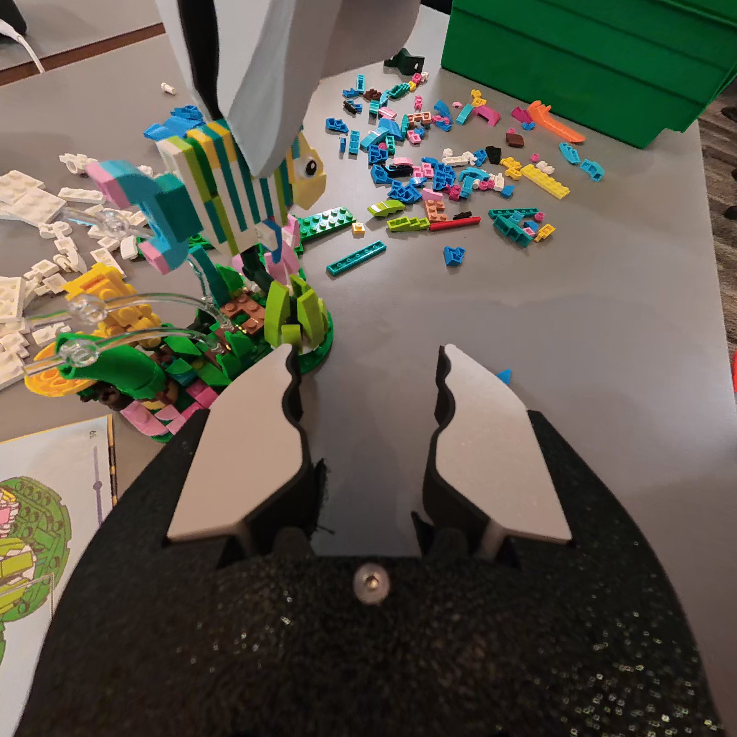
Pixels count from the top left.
the spot at pixel 569,309 depth: 224 millimetres
distance camera to the spot at pixel 103,668: 43 millimetres
depth of the spot at pixel 456,491: 68 millimetres
the spot at pixel 271,252 camera range: 130 millimetres
